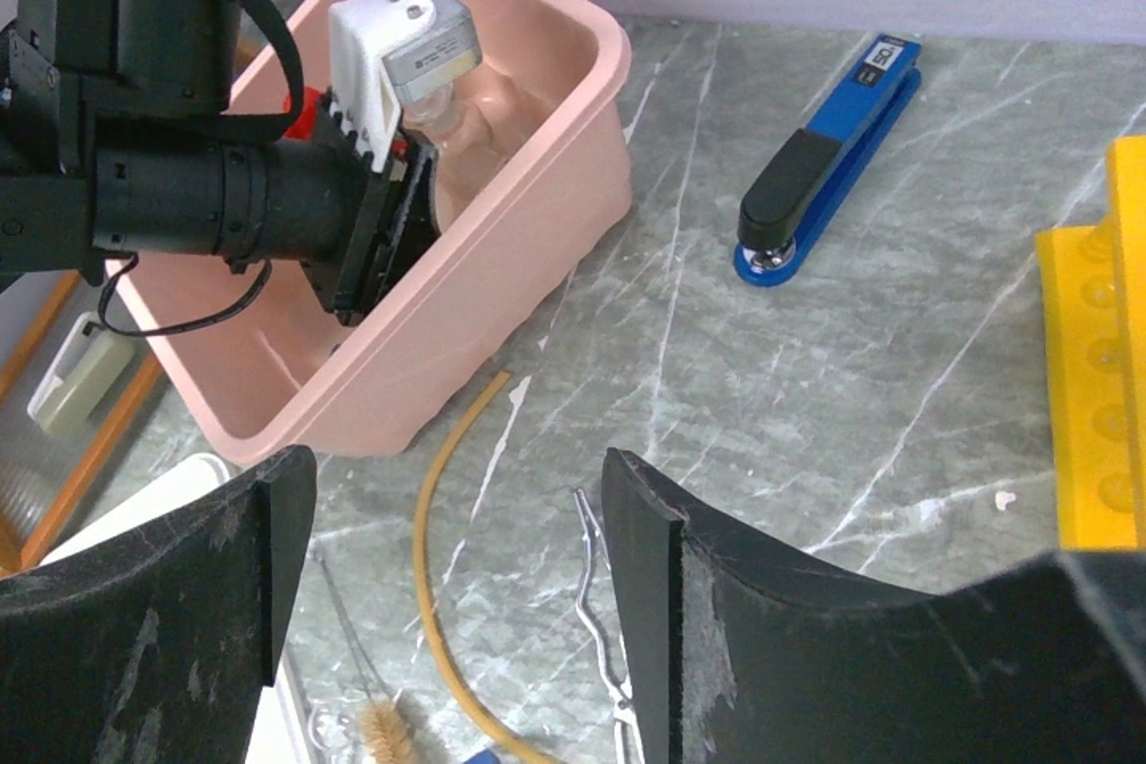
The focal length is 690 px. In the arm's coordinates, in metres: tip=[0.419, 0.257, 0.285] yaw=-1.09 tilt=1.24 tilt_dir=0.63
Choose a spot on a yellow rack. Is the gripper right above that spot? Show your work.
Yellow rack: pixel (1095, 366)
Spot straight below the gripper: (671, 560)
Error right in the image ~ 0.204 m
Error up in the image ~ 0.077 m
Image right, in the arm's axes = (cos(yaw), sin(yaw)) = (cos(-1.09), sin(-1.09)) = (0.462, -0.887)
Image up, in the arm's axes = (-sin(yaw), cos(yaw)) = (0.887, 0.462)
Move = error right * image right + error up * image up = 0.204 * (0.462, -0.887) + 0.077 * (0.887, 0.462) = (0.163, -0.145) m
New position = tip + move = (0.419, 0.257) + (0.163, -0.145) = (0.582, 0.112) m
Length of the move = sqrt(0.163**2 + (-0.145)**2) = 0.218 m
Lined up (within 0.02 m)? 0.218 >= 0.02, so no
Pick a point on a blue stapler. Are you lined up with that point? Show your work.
Blue stapler: pixel (823, 159)
Spot straight below the gripper: (671, 560)
Error right in the image ~ 0.105 m
Error up in the image ~ 0.192 m
Image right, in the arm's axes = (cos(yaw), sin(yaw)) = (cos(-1.09), sin(-1.09)) = (0.462, -0.887)
Image up, in the arm's axes = (-sin(yaw), cos(yaw)) = (0.887, 0.462)
Move = error right * image right + error up * image up = 0.105 * (0.462, -0.887) + 0.192 * (0.887, 0.462) = (0.219, -0.004) m
New position = tip + move = (0.419, 0.257) + (0.219, -0.004) = (0.638, 0.253) m
Length of the move = sqrt(0.219**2 + (-0.004)**2) = 0.219 m
Lined up (within 0.02 m)? 0.219 >= 0.02, so no
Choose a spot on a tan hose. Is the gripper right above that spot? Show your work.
Tan hose: pixel (422, 541)
Spot straight below the gripper: (671, 560)
Error right in the image ~ -0.157 m
Error up in the image ~ 0.017 m
Image right, in the arm's axes = (cos(yaw), sin(yaw)) = (cos(-1.09), sin(-1.09)) = (0.462, -0.887)
Image up, in the arm's axes = (-sin(yaw), cos(yaw)) = (0.887, 0.462)
Move = error right * image right + error up * image up = -0.157 * (0.462, -0.887) + 0.017 * (0.887, 0.462) = (-0.057, 0.147) m
New position = tip + move = (0.419, 0.257) + (-0.057, 0.147) = (0.362, 0.404) m
Length of the move = sqrt((-0.057)**2 + 0.147**2) = 0.158 m
Lined up (within 0.02 m)? 0.158 >= 0.02, so no
